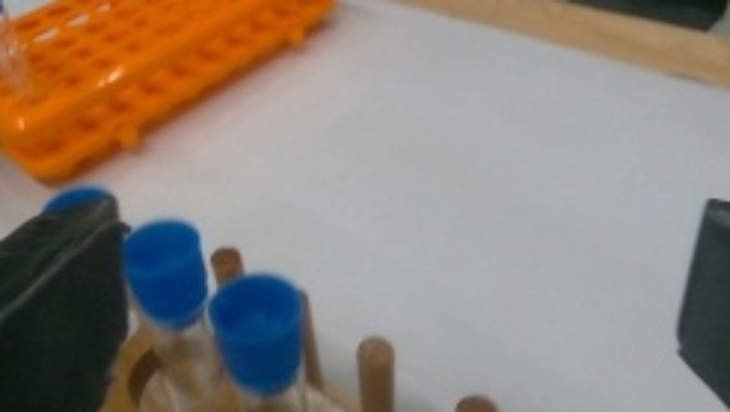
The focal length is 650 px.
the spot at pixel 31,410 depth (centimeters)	6.3
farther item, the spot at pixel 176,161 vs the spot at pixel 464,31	spot at pixel 464,31
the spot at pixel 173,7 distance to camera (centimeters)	39.9
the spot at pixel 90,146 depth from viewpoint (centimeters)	34.1
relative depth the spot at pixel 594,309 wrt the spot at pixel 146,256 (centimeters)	13.5
